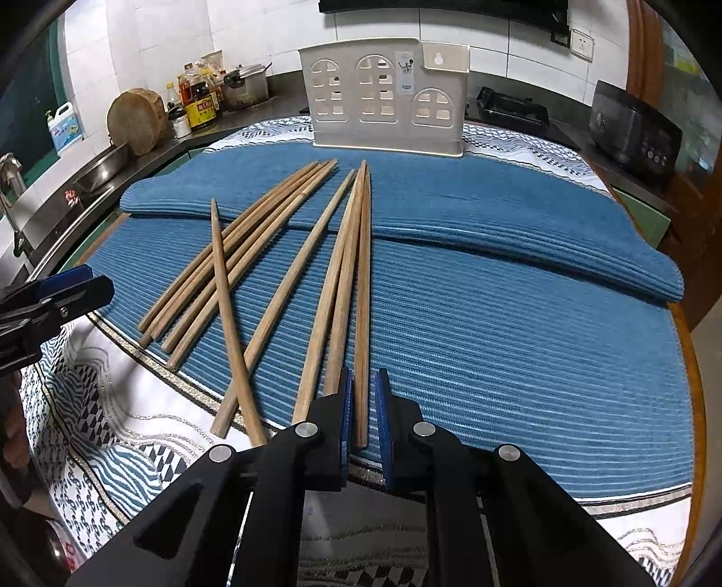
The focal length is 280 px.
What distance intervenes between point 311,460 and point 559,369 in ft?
0.439

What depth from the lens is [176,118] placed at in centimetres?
67.6

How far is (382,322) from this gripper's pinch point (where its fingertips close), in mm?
37

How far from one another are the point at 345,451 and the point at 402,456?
0.016m

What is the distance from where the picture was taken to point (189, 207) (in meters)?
0.241

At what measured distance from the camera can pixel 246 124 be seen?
62.9 centimetres

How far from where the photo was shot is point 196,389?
131mm

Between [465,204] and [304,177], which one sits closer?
[465,204]

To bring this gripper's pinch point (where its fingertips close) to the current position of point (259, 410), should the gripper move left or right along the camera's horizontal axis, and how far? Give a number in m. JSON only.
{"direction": "left", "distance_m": 0.050}

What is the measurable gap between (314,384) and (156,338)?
120 millimetres

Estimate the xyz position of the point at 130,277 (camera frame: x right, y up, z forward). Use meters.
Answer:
(-0.225, 0.030, 0.203)

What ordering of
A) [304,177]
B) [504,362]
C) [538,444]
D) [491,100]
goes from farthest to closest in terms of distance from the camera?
[491,100] > [304,177] > [504,362] > [538,444]

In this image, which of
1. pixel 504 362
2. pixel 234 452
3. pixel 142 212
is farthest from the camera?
pixel 142 212

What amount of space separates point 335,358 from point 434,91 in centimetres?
28.0

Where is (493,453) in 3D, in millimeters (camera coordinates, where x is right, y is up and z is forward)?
(39, -42, 65)

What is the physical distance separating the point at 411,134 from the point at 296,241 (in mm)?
193

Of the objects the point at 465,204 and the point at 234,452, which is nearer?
the point at 234,452

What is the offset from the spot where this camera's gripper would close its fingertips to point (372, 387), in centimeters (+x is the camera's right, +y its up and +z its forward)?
(0.5, -0.2, -0.1)

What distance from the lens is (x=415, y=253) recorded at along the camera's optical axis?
182 millimetres

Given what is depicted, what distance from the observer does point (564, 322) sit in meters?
0.138

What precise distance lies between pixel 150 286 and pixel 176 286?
43 millimetres

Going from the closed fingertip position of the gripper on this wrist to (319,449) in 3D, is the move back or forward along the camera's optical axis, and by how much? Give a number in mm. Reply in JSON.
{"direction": "back", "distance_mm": 59}

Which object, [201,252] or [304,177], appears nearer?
[201,252]

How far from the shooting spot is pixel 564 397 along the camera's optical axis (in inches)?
4.35

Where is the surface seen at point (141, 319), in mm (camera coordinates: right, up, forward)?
(-170, -9, 167)

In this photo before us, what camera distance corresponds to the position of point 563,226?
0.178 m

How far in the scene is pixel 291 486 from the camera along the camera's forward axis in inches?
2.12
